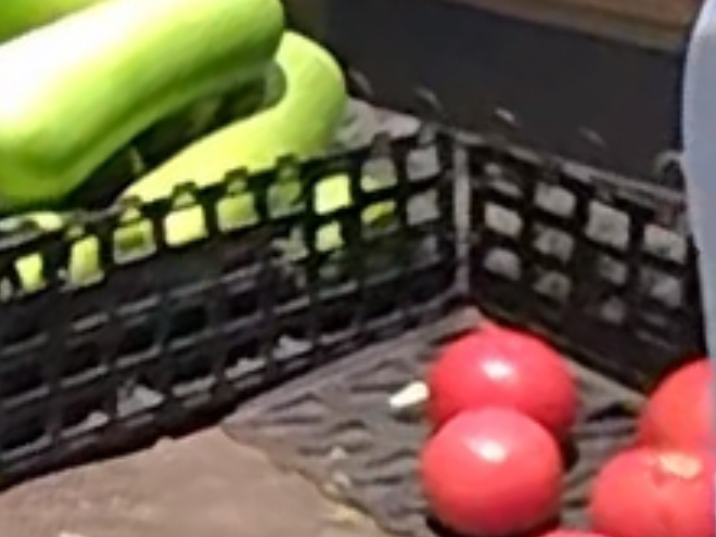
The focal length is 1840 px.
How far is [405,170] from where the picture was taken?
1.052 m

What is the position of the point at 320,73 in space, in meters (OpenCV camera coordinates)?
(-0.023, -0.117, 1.098)

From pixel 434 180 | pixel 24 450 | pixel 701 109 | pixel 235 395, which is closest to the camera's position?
pixel 701 109

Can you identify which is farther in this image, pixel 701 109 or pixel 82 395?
pixel 82 395

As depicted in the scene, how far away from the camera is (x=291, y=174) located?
0.971m

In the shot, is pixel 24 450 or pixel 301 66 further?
pixel 301 66

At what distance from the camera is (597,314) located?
101.1 cm

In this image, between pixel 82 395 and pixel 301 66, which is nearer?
pixel 82 395

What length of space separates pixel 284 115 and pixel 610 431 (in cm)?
26.8

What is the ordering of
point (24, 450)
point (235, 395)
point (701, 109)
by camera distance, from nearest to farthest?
1. point (701, 109)
2. point (24, 450)
3. point (235, 395)

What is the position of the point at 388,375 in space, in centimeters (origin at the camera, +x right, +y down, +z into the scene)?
(1.7, 5.9, 100.8)

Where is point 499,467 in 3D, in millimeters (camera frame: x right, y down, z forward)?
(66, 92, 856)

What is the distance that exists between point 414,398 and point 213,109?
7.76 inches

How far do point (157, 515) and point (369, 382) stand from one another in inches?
7.58

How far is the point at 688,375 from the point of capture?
88.7 cm

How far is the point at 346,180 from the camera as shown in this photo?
1016mm

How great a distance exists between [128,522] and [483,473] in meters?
0.165

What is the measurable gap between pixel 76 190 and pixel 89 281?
85mm

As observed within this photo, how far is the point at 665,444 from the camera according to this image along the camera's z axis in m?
0.853

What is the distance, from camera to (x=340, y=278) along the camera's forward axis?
1.024m

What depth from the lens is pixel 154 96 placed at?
3.169 ft

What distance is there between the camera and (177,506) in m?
0.861

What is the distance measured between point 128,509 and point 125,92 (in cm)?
21.9
